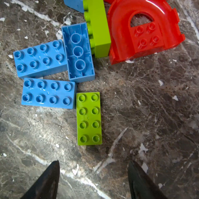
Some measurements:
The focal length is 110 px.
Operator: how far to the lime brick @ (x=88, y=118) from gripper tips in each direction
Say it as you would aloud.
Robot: Left by zero inches, then up by zero inches, then forward by two inches
